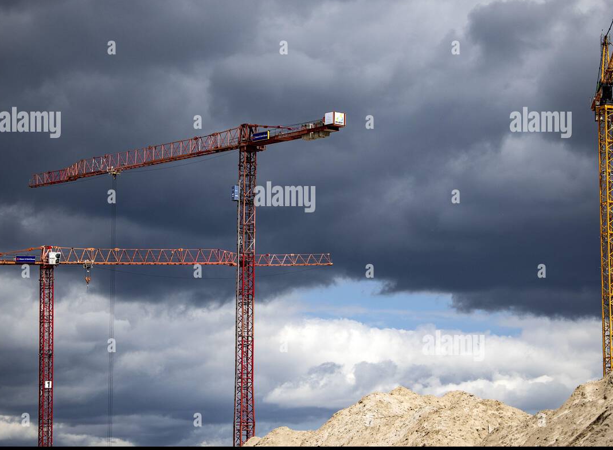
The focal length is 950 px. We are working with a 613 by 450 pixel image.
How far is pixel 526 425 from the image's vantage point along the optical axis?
63.7 meters

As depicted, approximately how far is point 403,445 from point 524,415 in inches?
376

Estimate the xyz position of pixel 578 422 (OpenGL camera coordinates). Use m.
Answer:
(16.31, -11.83, -57.53)

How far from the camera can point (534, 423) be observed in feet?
206

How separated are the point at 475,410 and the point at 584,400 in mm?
15327

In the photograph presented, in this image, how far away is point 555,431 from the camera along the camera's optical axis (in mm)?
58602

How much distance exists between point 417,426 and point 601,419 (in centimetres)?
2313

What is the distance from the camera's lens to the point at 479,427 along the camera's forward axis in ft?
234

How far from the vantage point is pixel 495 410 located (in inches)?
2975

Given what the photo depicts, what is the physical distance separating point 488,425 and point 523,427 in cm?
824

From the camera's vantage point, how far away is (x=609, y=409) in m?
54.6

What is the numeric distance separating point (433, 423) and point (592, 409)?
17.5 metres

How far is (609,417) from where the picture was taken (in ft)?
176

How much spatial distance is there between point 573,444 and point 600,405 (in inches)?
182

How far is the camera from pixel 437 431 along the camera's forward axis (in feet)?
233

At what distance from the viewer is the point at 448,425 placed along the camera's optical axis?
71.6 m

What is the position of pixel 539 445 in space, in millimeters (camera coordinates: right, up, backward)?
(14061, -13355, -57983)
